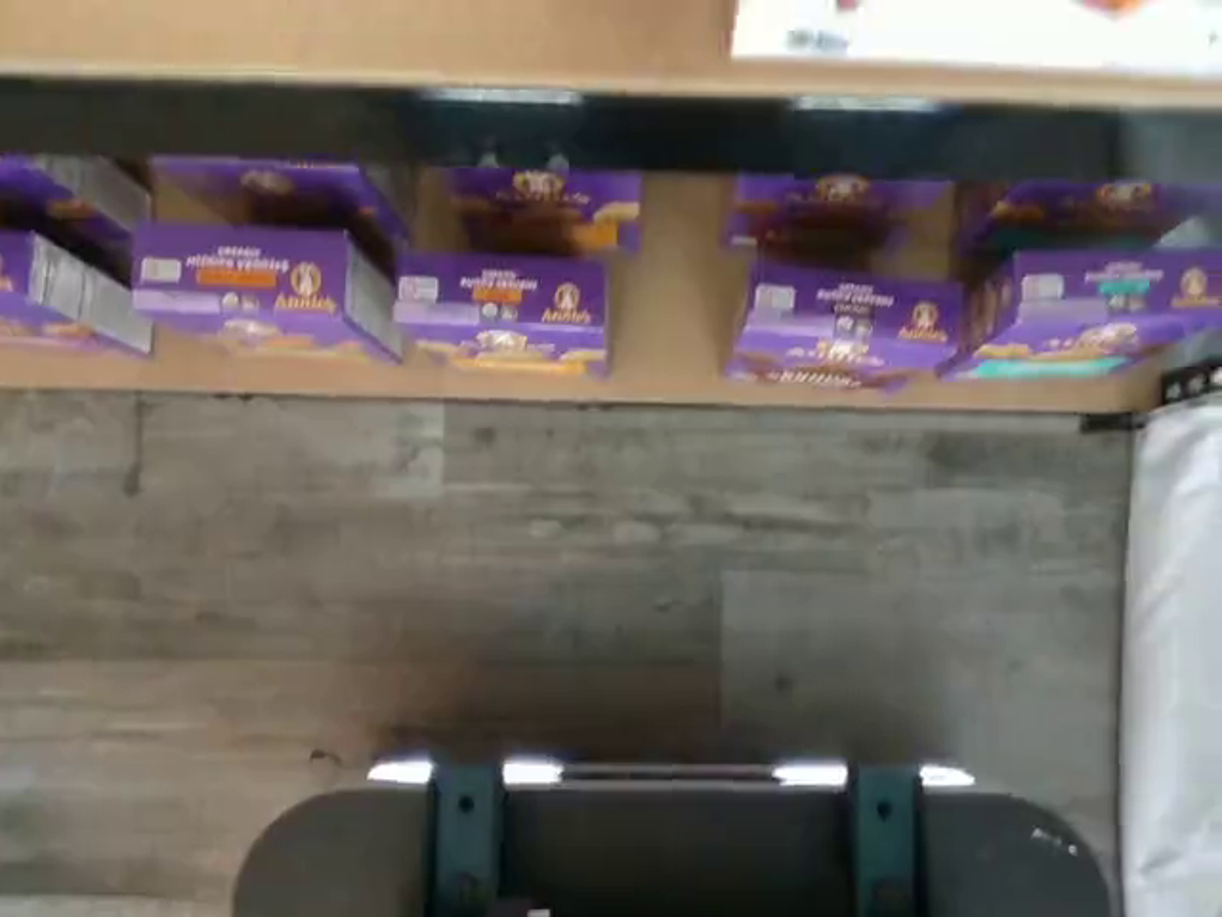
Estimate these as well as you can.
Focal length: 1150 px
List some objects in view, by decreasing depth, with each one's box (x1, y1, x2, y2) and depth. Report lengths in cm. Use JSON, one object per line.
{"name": "white plastic bag", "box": [1121, 403, 1222, 917], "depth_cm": 95.5}
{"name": "purple snack box", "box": [449, 168, 642, 256], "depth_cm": 84.6}
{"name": "purple snack box", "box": [0, 155, 151, 283], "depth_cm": 84.5}
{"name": "purple snack box", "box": [959, 181, 1222, 250], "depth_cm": 83.9}
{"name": "purple snack box", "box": [727, 174, 953, 256], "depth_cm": 83.5}
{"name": "purple snack box", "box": [151, 157, 409, 277], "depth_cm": 82.4}
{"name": "purple snack box", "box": [0, 231, 153, 355], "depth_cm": 77.6}
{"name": "purple snack box", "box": [951, 248, 1222, 378], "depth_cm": 74.3}
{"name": "purple snack box", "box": [395, 254, 609, 374], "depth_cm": 74.2}
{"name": "purple snack box", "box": [134, 224, 401, 361], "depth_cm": 73.9}
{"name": "purple snack box", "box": [729, 262, 964, 390], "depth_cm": 73.7}

